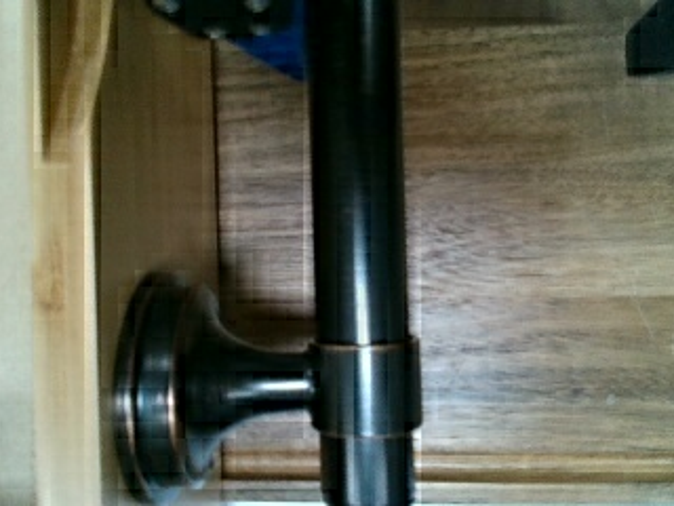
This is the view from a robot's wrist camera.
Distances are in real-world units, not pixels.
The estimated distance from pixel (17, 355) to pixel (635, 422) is 199 mm.
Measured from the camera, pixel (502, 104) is 207 mm away.
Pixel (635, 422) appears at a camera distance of 203 mm.
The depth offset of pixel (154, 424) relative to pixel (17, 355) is -85 mm.
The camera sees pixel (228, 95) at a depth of 216 mm.
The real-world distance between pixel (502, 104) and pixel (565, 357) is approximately 83 mm.
